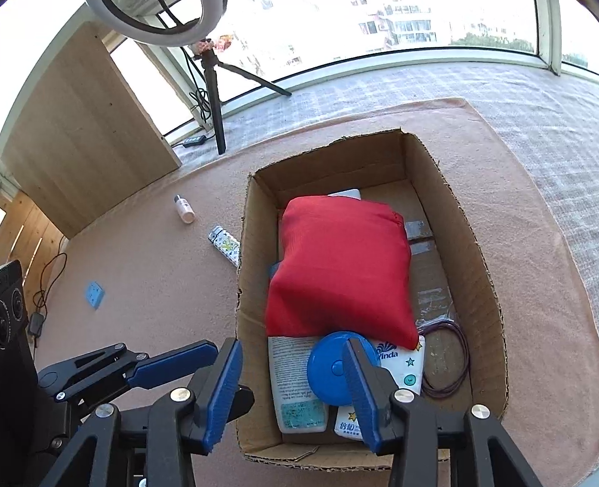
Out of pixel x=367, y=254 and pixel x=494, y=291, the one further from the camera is pixel x=367, y=254.
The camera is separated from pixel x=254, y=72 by 49cm.
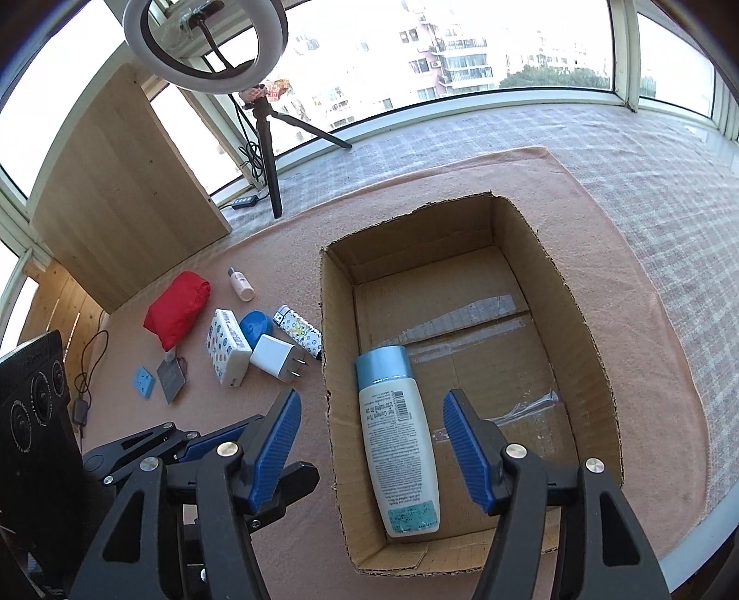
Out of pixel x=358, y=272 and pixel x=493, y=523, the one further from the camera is pixel x=358, y=272.
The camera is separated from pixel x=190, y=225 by 42cm.
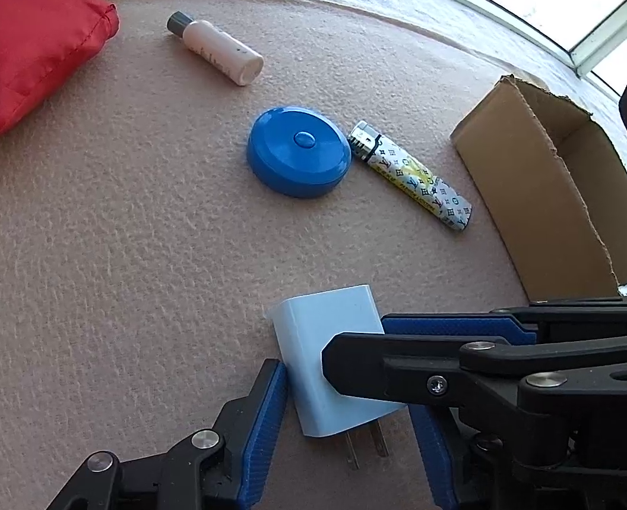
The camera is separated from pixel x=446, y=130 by 24cm.
